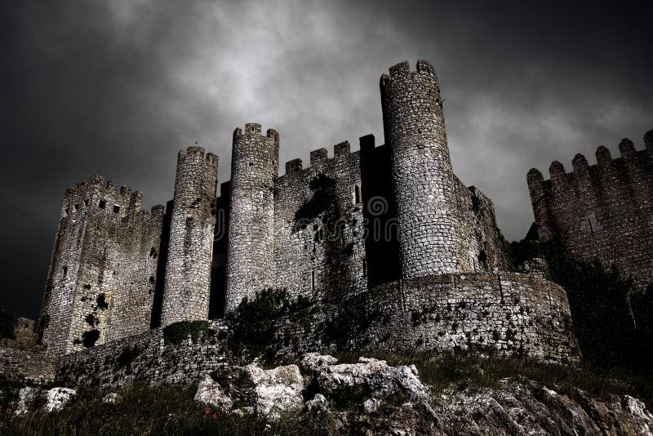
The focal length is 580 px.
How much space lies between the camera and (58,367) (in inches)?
1169

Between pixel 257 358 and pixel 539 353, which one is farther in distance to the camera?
pixel 257 358

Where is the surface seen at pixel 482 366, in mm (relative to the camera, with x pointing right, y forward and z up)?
(4346, 16047, -4119)

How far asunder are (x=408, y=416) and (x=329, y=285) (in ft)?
46.0

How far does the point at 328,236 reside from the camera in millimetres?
28000

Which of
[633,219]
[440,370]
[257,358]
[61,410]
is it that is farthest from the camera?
[633,219]

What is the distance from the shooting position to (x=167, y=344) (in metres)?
25.3

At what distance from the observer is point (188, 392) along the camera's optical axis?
1633 cm

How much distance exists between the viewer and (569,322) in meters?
19.9

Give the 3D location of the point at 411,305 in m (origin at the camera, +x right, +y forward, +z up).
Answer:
(2.91, 19.66, -2.99)

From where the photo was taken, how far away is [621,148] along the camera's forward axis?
28.8 meters

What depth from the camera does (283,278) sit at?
93.5ft

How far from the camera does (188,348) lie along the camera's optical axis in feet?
81.0

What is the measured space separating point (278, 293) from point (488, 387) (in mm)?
14860

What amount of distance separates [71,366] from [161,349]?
6855 mm

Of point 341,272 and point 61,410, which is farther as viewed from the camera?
point 341,272

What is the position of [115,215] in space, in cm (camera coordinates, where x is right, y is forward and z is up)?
(-1361, 3722, 13)

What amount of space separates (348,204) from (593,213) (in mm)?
12063

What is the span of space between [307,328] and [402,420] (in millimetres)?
9554

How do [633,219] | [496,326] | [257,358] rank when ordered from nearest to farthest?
[496,326] → [257,358] → [633,219]

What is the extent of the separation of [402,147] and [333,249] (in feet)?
20.1

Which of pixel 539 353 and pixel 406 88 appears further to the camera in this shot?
pixel 406 88

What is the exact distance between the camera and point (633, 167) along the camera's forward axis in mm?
28094
